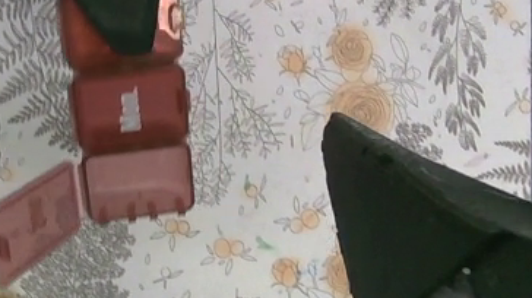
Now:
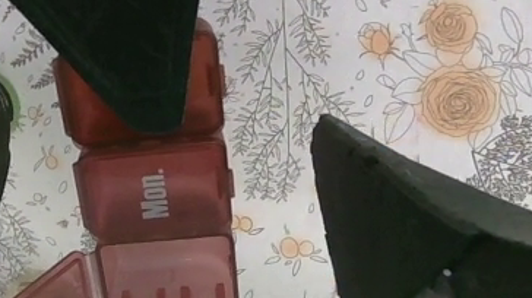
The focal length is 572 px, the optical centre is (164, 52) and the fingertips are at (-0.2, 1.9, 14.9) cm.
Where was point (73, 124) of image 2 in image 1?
[70, 54]
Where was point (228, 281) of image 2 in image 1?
[186, 198]
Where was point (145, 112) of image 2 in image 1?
[125, 36]
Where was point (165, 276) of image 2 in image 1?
[135, 195]
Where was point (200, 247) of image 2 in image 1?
[164, 162]
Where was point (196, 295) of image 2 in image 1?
[160, 206]
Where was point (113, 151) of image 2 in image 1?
[99, 75]
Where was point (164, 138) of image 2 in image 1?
[138, 64]
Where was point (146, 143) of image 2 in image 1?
[125, 69]
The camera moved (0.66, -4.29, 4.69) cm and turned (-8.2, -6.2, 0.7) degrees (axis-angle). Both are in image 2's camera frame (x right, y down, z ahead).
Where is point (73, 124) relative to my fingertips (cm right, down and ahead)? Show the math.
Same point in image 1: (70, 54)
Lens distortion: small
With the camera's turn undone = (70, 54) rotated by (8.2, 6.2, -0.7) degrees = (132, -27)
Disparity in y = -27 - 124 = -151 px
Pixels from centre = -27 - 52 = -79 px
Depth = (focal length * move down - pixels from centre * move ahead) / disparity = (572 * (-4.29) - (-79) * 4.69) / (-151) = (-2453.88 - (-370.51)) / (-151) = -2083.37 / (-151) = 13.8 cm
Right of the camera = (x - centre x) * depth / focal length = (73 - 164) * 13.8 / 572 = -2.2 cm
Down from the camera = (y - centre y) * depth / focal length = (124 - 52) * 13.8 / 572 = 1.7 cm
Offset = (right, down, depth) - fingertips = (-2.2, 1.7, 13.8) - (-0.2, 1.9, 14.9) = (-2.0, -0.2, -1.1) cm
Between the fingers? maybe
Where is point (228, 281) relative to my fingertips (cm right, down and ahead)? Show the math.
Same point in image 1: (186, 198)
Lens distortion: small
With the camera's turn undone = (186, 198) rotated by (8.2, 6.2, -0.7) degrees = (248, 114)
Disparity in y = 114 - 281 = -167 px
Pixels from centre = 114 - 52 = 62 px
Depth = (focal length * move down - pixels from centre * move ahead) / disparity = (572 * (-4.29) - 62 * 4.69) / (-167) = (-2453.88 - 290.78) / (-167) = -2744.66 / (-167) = 16.4 cm
Right of the camera = (x - centre x) * depth / focal length = (228 - 164) * 16.4 / 572 = 1.8 cm
Down from the camera = (y - centre y) * depth / focal length = (281 - 52) * 16.4 / 572 = 6.6 cm
Offset = (right, down, depth) - fingertips = (1.8, 6.6, 16.4) - (-0.2, 1.9, 14.9) = (2.0, 4.7, 1.5) cm
Between the fingers? no
